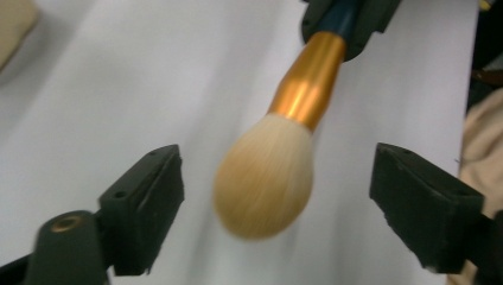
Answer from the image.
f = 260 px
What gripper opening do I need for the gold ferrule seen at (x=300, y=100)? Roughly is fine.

20 mm

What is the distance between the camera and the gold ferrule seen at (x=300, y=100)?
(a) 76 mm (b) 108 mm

(b)

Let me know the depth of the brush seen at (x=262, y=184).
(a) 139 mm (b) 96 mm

(b)

